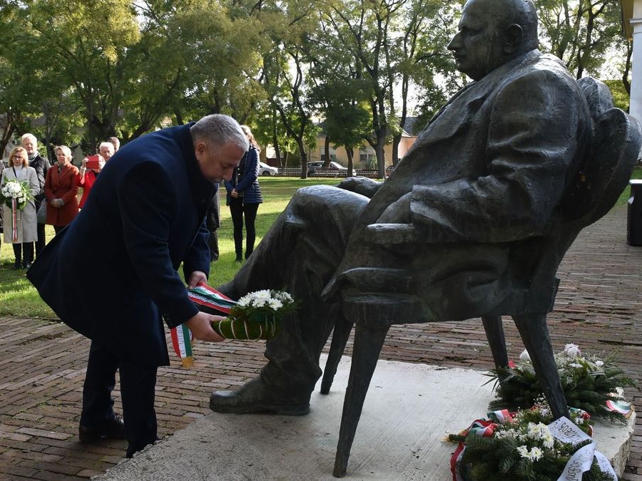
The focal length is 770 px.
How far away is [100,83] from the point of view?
1371 inches

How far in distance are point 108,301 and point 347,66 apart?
44559 mm

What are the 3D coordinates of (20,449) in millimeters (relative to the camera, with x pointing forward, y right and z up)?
(4321, -1694, -1178)

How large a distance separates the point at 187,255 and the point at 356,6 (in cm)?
4420

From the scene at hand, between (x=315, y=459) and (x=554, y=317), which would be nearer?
(x=315, y=459)

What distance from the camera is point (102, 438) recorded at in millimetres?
4507

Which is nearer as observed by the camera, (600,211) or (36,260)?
(600,211)

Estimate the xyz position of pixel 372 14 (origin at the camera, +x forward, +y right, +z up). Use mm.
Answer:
(46438, 3048, 13537)

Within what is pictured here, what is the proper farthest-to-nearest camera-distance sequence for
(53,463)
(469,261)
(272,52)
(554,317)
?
(272,52) > (554,317) > (53,463) > (469,261)

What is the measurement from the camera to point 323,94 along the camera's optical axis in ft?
158

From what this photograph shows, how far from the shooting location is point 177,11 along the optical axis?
115ft

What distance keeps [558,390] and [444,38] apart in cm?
4379

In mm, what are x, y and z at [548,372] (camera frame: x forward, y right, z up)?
(3752, 1092, -635)

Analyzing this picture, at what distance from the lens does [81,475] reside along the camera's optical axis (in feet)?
12.9

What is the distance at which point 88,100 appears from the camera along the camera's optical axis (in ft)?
114

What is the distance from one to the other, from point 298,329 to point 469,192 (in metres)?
1.31

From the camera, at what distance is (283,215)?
4.08 m

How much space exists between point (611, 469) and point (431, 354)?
302 cm

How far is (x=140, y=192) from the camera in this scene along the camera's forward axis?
3540 millimetres

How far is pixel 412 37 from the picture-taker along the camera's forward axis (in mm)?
47379

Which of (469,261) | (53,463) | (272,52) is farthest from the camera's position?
(272,52)

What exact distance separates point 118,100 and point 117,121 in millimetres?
9783

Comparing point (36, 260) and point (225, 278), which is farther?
point (225, 278)
